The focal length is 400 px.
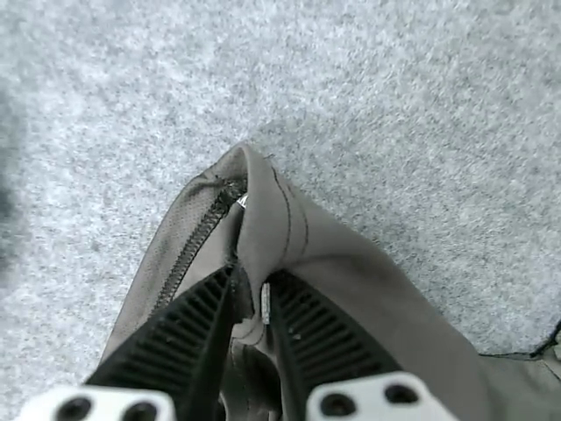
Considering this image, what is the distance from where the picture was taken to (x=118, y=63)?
140mm

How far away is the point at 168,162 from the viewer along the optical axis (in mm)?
153

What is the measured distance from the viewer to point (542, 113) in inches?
5.89

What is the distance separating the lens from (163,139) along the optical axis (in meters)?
0.150

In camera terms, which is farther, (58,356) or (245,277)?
(58,356)

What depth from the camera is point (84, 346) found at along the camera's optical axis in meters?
0.181

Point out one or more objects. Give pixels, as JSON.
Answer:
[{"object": "olive-green shirt", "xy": [351, 264]}]

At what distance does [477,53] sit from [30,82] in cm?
15.8

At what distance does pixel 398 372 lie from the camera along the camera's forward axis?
0.083 meters

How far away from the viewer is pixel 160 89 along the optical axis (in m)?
0.143

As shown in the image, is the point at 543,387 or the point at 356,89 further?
the point at 543,387

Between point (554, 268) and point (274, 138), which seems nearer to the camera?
point (274, 138)

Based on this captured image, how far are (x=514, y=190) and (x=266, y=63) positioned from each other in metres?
0.110

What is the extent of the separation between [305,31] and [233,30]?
0.025 m

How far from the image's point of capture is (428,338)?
17.0 centimetres

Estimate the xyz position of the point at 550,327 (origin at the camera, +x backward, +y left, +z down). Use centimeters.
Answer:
(-18.4, -12.9, 5.6)

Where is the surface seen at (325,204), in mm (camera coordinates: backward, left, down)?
(-161, -22, 0)

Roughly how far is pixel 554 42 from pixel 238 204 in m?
0.127
